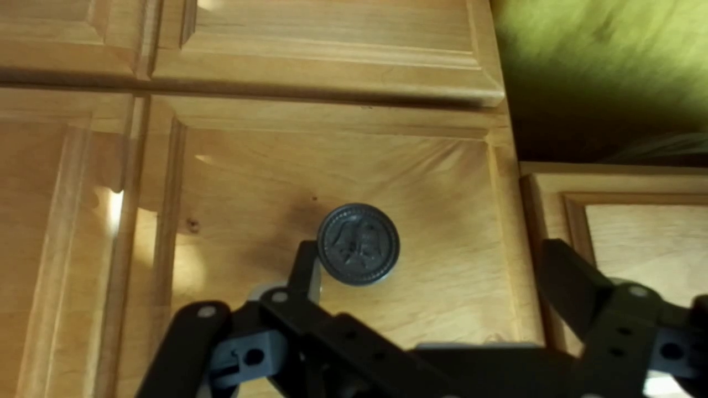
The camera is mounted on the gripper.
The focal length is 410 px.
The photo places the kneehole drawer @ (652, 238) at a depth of 7.3 inches.
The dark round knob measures 1.2 inches across.
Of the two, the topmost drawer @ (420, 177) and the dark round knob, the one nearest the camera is the dark round knob.
